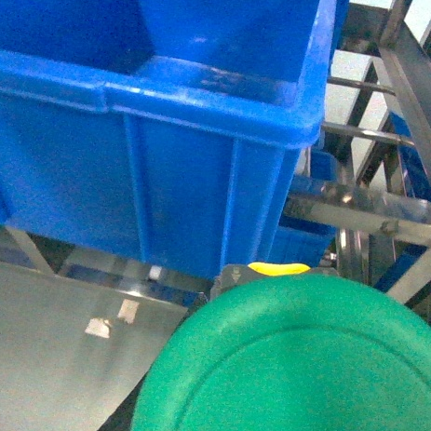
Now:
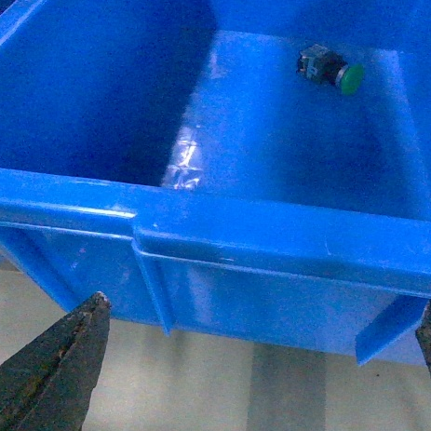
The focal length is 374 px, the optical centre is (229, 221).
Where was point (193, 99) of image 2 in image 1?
hidden
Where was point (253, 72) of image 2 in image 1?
[170, 83]
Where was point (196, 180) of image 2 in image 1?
hidden
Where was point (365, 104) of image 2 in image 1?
hidden
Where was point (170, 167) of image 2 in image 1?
hidden
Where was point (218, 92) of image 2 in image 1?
hidden
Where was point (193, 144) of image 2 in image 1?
hidden
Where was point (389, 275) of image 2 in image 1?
[49, 85]
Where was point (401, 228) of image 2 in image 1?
[72, 67]
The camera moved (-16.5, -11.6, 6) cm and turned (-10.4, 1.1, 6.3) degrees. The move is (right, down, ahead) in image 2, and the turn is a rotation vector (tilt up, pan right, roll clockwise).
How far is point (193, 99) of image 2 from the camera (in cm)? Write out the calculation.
Same point in image 1: hidden, so can't triangulate
Estimated depth ≈ 44.4 cm
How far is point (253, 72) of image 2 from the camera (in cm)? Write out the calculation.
Same point in image 1: (170, 83)
Lens distortion: small
Without the rotation = (170, 83) rotated by (10.4, -1.1, -6.3) degrees = (137, 8)
Disparity in x = 137 - 253 = -116 px
Pixels from centre = 137 - 229 = -92 px
Depth = (focal length · move right - pixels from centre · move ahead) / disparity = (374 · (-16.5) - (-92) · 6) / (-116) = (-6171 - (-552)) / (-116) = -5619 / (-116) = 48.4 cm
